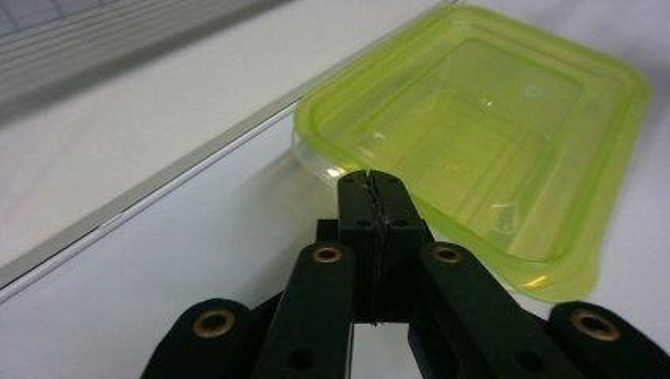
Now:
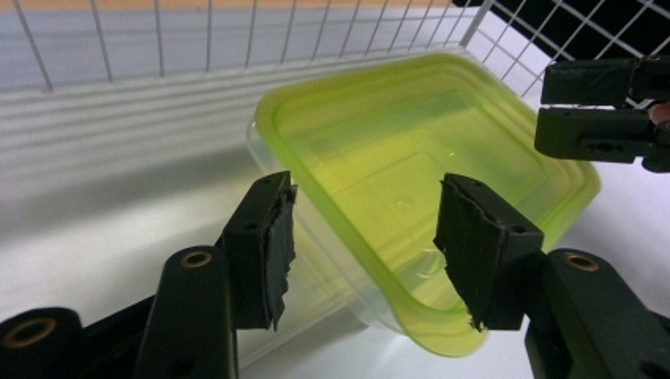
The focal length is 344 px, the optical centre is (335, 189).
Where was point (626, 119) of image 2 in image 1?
moved
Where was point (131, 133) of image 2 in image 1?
[49, 60]
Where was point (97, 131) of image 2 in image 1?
[18, 65]
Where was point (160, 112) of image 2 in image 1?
[70, 42]
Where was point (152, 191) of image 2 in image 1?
[77, 90]
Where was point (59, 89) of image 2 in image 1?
out of view
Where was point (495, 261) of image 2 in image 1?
on the gripper
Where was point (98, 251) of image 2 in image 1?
[43, 132]
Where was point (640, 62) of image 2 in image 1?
moved
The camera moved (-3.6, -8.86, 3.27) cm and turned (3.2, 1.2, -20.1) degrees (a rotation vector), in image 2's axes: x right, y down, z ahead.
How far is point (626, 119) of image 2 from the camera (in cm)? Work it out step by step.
Same point in image 1: it moved, so can't triangulate
Estimated depth ≈ 14.3 cm
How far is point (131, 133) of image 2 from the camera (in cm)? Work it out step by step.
Same point in image 1: (49, 60)
Lens distortion: small
Without the rotation = (49, 60) rotated by (-3.2, -1.2, 20.1) degrees = (103, -11)
Disparity in y = -11 - 133 = -144 px
Pixels from centre = -11 - 189 = -200 px
Depth = (focal length * move down - pixels from centre * move ahead) / disparity = (344 * (-8.86) - (-200) * 3.27) / (-144) = (-3047.84 - (-654)) / (-144) = -2393.84 / (-144) = 16.6 cm
